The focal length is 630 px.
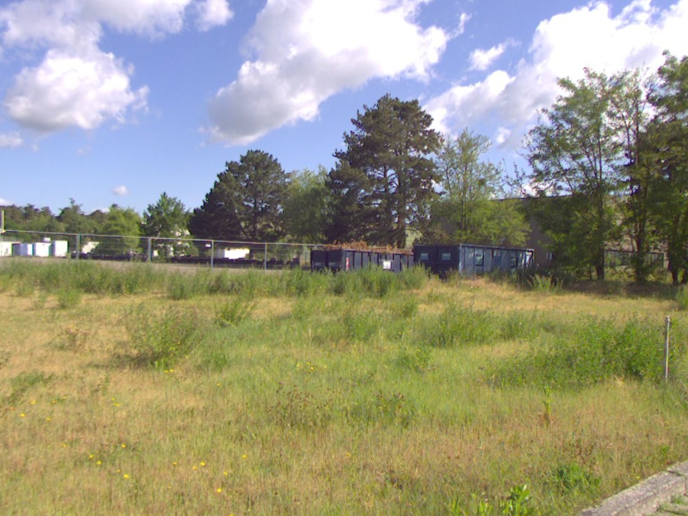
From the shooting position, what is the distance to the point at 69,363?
311 inches

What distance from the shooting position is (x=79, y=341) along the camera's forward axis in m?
9.33

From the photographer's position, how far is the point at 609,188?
1078 inches

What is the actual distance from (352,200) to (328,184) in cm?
571

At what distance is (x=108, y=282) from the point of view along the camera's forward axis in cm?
1750

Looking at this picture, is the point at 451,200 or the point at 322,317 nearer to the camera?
the point at 322,317

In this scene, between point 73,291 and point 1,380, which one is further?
point 73,291

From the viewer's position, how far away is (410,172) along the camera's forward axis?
6861 centimetres

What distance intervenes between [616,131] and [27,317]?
25361 mm

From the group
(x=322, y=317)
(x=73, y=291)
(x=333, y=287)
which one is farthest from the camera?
(x=333, y=287)

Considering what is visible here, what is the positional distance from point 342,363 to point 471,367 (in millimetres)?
1547

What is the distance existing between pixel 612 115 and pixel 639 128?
2228mm

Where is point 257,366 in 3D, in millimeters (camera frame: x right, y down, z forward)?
(-1005, 1214, 7330)

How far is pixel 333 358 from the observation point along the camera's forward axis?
7.98 meters

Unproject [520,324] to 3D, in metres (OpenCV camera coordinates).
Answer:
(3.60, 1.31, 13.17)

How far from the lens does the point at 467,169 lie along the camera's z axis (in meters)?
64.4

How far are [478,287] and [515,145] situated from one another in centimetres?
1161

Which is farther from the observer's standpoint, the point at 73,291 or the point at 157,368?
the point at 73,291

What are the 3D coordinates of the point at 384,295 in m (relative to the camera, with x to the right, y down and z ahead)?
(1.07, 0.99, 17.02)

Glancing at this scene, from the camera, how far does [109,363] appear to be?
7.98 m

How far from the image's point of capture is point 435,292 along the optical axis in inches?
871

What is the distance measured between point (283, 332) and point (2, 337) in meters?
4.39

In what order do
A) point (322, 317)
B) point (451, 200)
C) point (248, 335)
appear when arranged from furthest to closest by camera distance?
1. point (451, 200)
2. point (322, 317)
3. point (248, 335)
